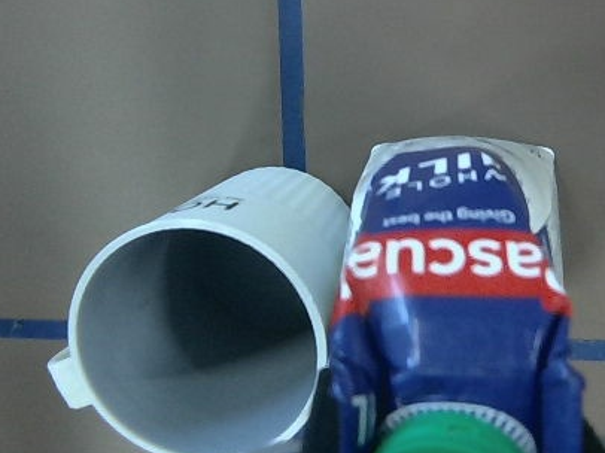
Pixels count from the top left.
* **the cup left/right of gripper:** left
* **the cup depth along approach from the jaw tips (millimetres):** 119
